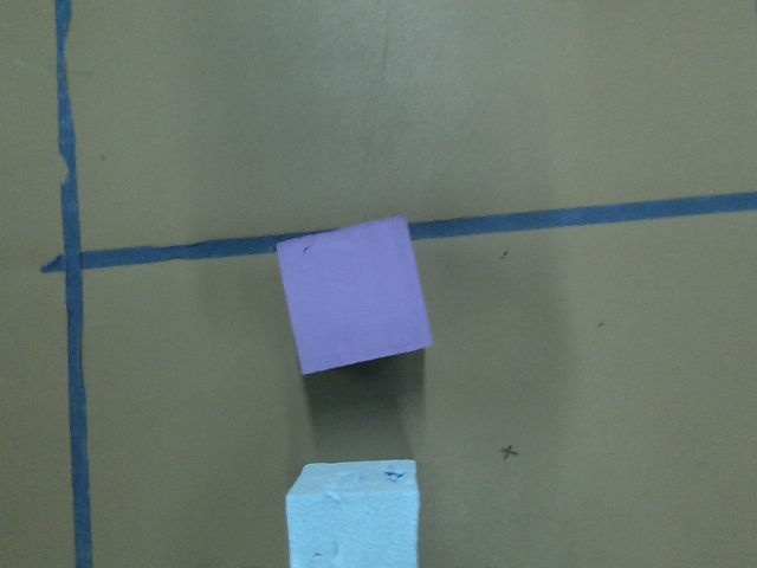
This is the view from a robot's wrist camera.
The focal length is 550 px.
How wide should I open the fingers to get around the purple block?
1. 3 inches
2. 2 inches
2. 2 inches

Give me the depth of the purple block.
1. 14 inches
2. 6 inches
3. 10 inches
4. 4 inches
3. 10 inches

